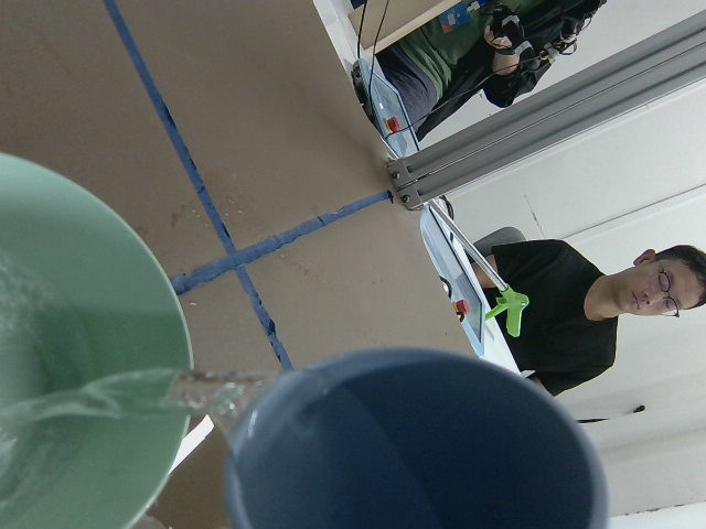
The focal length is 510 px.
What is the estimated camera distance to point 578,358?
1.52 meters

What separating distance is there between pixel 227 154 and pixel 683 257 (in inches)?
57.11

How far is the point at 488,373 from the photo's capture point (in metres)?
0.20

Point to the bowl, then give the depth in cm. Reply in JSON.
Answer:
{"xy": [99, 276], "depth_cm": 18.8}

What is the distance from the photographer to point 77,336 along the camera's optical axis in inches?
7.51

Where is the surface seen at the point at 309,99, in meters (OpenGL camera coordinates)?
(-0.046, 0.166, -0.518)

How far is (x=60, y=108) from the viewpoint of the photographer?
23.8 centimetres

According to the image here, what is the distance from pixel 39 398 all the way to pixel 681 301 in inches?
61.55

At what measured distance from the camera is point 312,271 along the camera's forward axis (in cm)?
39.1

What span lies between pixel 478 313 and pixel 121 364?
97.6 cm

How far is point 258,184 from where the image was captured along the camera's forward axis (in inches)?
14.50

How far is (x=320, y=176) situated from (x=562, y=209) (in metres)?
2.20

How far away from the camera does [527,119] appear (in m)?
0.58

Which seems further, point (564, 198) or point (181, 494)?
point (564, 198)

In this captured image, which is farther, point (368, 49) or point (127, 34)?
point (368, 49)

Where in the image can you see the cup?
(419,452)

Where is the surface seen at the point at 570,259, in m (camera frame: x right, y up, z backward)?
(0.645, 0.010, -1.521)

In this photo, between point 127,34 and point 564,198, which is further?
point 564,198

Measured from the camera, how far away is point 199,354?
0.26 meters
